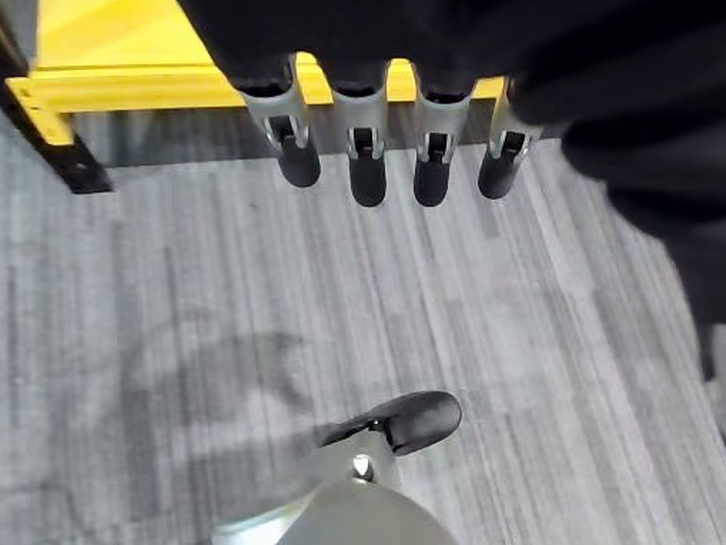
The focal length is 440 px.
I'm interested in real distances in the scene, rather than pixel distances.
* **straight-line distance the point at 542,541 to the point at 659,497:** 0.204 m.
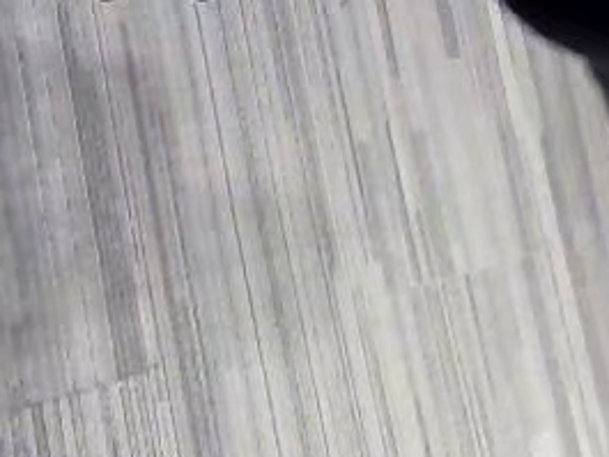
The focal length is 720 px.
* **straight-line distance the point at 178,127 to the point at 302,405:** 0.327 m.
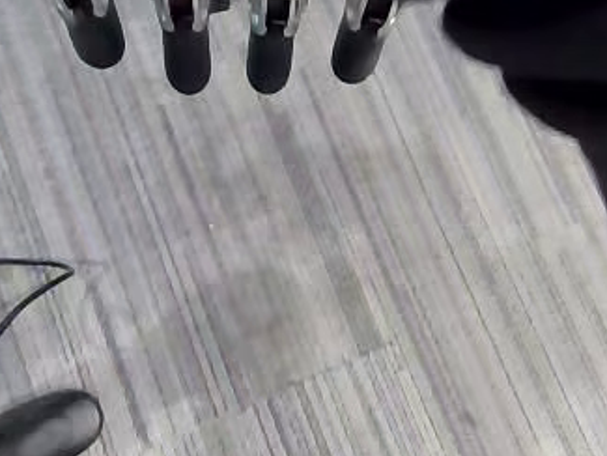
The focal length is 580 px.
* **straight-line distance the point at 316,103 to the point at 434,55:** 0.188 m.
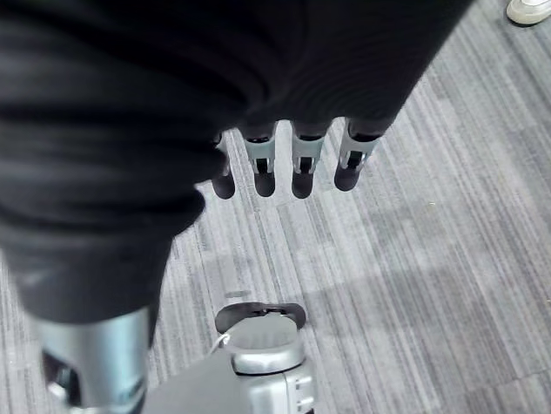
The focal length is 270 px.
* **straight-line distance the point at 299,102 to the point at 121,383:** 0.101 m.
